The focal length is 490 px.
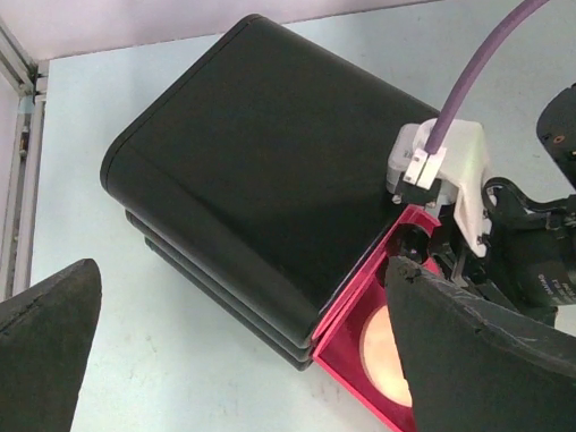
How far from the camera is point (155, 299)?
48.3 cm

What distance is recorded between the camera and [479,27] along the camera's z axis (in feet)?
2.038

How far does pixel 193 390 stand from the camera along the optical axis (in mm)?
447

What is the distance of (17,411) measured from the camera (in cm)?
9.1

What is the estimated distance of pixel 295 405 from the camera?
1.443 feet

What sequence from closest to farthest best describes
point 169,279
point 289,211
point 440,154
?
point 440,154 → point 289,211 → point 169,279

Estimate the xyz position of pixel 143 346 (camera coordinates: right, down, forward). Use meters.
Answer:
(-0.141, 0.127, 0.464)

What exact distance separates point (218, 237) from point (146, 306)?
20.0cm

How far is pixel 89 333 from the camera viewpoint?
5.26 inches

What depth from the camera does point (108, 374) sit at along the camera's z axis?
454 millimetres

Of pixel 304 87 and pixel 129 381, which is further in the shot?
pixel 129 381

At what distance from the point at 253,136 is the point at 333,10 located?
377mm

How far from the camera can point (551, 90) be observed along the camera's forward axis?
22.79 inches

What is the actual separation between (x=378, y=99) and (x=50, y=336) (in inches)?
11.76

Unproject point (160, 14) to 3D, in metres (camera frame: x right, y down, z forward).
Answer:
(-0.163, -0.257, 0.605)

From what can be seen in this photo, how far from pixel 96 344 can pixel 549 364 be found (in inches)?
18.25

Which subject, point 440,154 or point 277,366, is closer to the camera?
point 440,154

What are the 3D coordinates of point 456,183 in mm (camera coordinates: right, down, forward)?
(91, -18, 274)

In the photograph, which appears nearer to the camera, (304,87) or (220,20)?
(304,87)

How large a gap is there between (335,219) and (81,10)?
18.35 inches

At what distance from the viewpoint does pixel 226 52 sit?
0.379m

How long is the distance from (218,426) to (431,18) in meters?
0.539

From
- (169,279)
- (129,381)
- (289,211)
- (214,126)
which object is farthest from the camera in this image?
(169,279)
